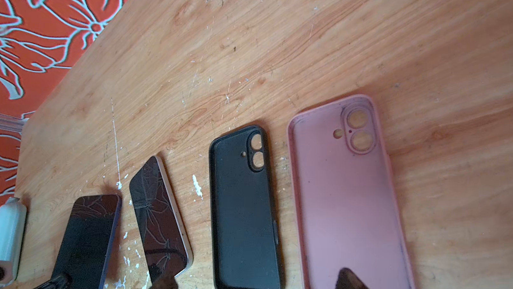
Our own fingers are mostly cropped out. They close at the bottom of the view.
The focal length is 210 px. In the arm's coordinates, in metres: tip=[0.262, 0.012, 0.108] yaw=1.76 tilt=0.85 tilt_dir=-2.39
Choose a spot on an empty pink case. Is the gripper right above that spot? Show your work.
Empty pink case: pixel (349, 204)
Where the gripper would land: (318, 250)
Gap right in the picture: about 0.027 m
Gap up in the picture: about 0.034 m
Picture right, in the arm's axes = (cos(yaw), sin(yaw)) = (cos(1.76), sin(1.76)) = (-0.188, 0.982)
Picture up, in the arm's axes = (-sin(yaw), cos(yaw)) = (-0.982, -0.188)
Move = gap right * picture right + gap up * picture up = 0.027 * (-0.188, 0.982) + 0.034 * (-0.982, -0.188) = (-0.038, 0.020) m
Goal = tip + move = (0.262, 0.012) + (-0.038, 0.020) = (0.224, 0.032) m
Length of the move = sqrt((-0.038)^2 + 0.020^2) = 0.043 m
Lined up (within 0.02 m)? 0.043 >= 0.02, so no
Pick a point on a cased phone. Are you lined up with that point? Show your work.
Cased phone: pixel (91, 237)
Where the gripper would land: (318, 250)
Gap right in the picture: about -0.339 m
Gap up in the picture: about -0.009 m, ignoring height (the point only appears above the landing spot because of the viewpoint)
Picture right, in the arm's axes = (cos(yaw), sin(yaw)) = (cos(1.76), sin(1.76)) = (-0.188, 0.982)
Picture up, in the arm's axes = (-sin(yaw), cos(yaw)) = (-0.982, -0.188)
Move = gap right * picture right + gap up * picture up = -0.339 * (-0.188, 0.982) + (-0.009) * (-0.982, -0.188) = (0.073, -0.331) m
Goal = tip + move = (0.262, 0.012) + (0.073, -0.331) = (0.335, -0.319) m
Length of the move = sqrt(0.073^2 + (-0.331)^2) = 0.339 m
Lined up (within 0.02 m)? 0.339 >= 0.02, so no
